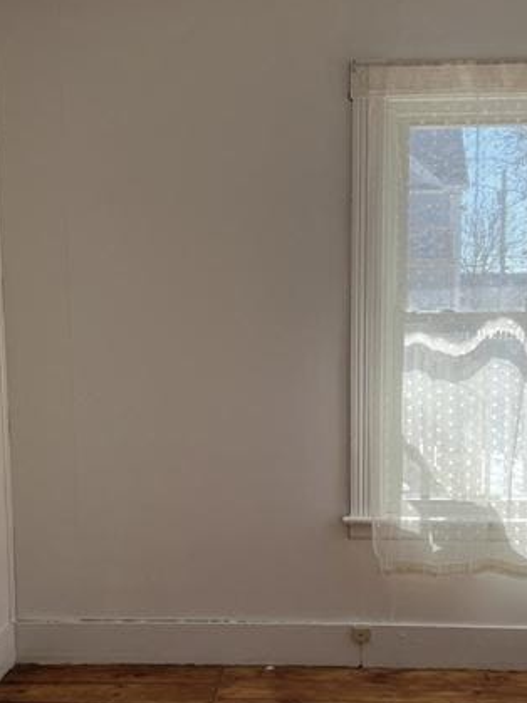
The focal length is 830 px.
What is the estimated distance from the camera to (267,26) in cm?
320

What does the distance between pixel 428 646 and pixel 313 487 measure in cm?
78

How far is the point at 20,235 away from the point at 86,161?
14.9 inches

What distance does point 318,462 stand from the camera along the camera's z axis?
3.18 meters

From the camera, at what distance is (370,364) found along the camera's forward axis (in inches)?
123

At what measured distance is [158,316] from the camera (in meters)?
3.23

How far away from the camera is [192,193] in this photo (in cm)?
320

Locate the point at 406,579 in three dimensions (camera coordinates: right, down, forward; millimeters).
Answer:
(563, 894, 3142)

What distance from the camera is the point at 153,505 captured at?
127 inches

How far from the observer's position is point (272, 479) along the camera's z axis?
3.19 meters

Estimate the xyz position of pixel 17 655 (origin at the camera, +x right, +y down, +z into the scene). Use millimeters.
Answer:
(-996, 1229, 3254)

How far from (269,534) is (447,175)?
1505mm

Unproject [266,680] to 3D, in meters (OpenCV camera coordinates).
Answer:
(0.01, 1.26, 3.04)

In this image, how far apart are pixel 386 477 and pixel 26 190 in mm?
1758

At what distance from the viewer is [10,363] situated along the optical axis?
327 centimetres

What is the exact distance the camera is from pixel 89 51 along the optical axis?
3.24 meters

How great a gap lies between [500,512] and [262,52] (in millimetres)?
1925

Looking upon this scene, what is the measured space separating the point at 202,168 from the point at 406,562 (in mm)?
1686
